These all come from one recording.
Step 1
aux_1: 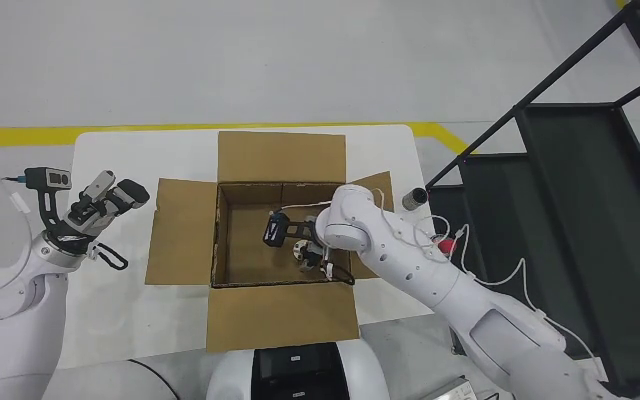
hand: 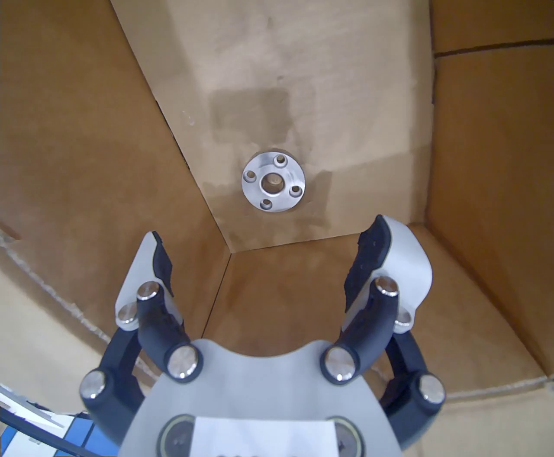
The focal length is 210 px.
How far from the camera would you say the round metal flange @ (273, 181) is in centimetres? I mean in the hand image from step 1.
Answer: It's 18.5 centimetres away.
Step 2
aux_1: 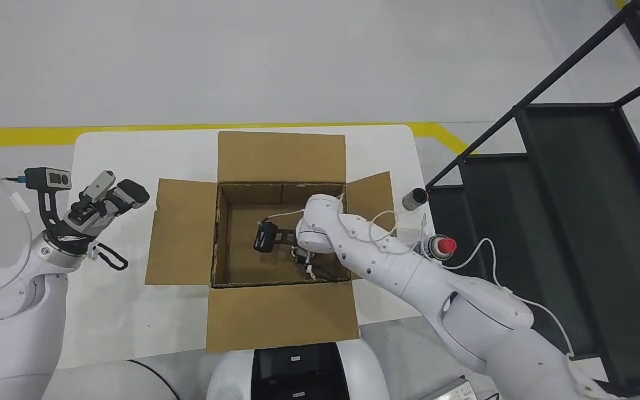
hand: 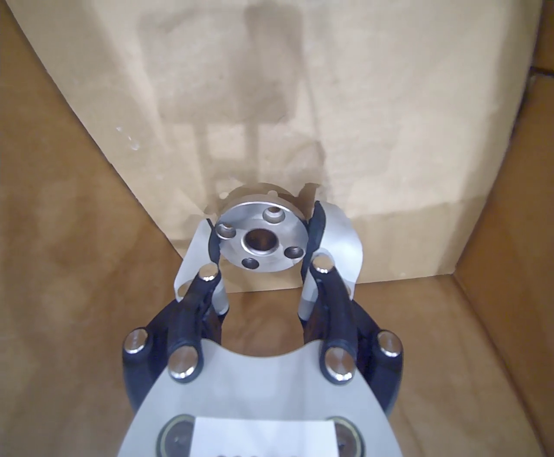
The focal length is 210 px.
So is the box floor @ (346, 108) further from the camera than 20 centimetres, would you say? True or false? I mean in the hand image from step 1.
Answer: false
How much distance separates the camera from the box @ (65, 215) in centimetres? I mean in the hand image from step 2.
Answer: About 9.5 centimetres.
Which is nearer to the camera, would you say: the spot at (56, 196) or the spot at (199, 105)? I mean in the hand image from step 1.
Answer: The spot at (56, 196) is nearer.
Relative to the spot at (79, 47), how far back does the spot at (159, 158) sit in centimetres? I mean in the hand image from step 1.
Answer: About 5.5 centimetres.
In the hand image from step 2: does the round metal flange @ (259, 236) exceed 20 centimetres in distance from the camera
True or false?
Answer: false
